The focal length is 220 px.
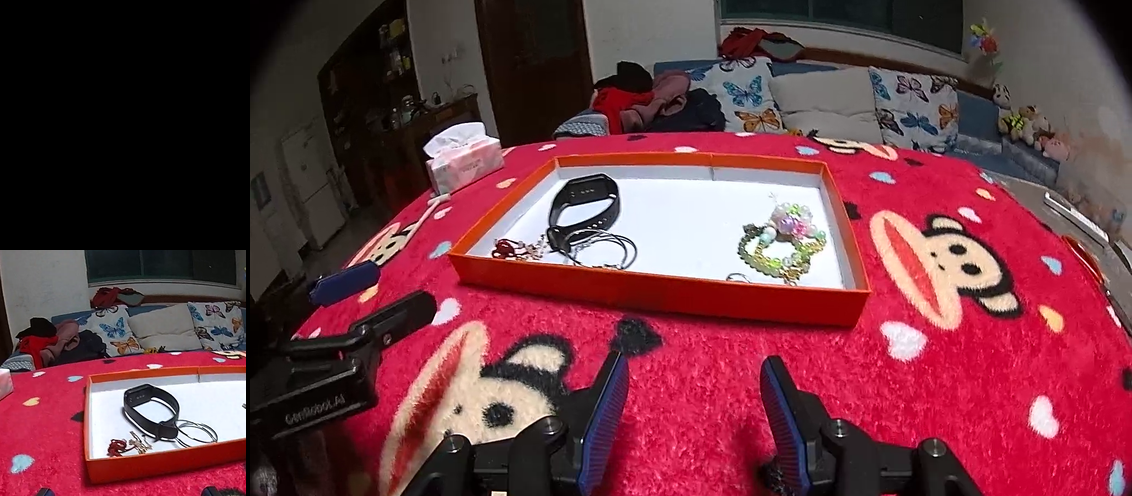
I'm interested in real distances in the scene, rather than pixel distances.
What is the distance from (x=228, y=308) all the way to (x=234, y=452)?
2094 mm

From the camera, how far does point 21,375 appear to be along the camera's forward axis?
0.505 metres

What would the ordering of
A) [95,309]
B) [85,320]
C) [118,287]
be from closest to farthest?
[85,320]
[95,309]
[118,287]

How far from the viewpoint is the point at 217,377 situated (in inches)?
14.33

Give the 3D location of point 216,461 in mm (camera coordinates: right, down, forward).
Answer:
(92, 82, 185)

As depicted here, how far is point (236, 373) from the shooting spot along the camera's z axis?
0.366m

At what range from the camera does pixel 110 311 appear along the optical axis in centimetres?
180.5

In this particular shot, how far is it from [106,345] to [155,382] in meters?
1.220

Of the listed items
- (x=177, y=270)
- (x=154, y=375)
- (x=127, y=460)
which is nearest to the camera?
(x=127, y=460)

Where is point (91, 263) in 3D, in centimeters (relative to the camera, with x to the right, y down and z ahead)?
(-36.8, -136.1, 243.4)

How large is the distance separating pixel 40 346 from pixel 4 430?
3.957 feet

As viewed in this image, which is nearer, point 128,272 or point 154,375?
point 154,375

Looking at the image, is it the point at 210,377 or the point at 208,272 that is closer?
the point at 210,377

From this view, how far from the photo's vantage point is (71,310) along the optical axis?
6.487ft

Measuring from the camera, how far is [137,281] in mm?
2441

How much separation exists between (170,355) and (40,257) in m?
1.838

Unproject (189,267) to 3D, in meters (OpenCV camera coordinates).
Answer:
(0.868, -1.504, 2.668)

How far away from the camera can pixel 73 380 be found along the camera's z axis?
16.53 inches

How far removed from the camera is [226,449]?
179 mm

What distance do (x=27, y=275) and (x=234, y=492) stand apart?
7.084 ft

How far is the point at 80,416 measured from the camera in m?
0.294

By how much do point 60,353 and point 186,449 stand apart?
1.417 metres

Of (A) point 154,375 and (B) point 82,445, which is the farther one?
(A) point 154,375
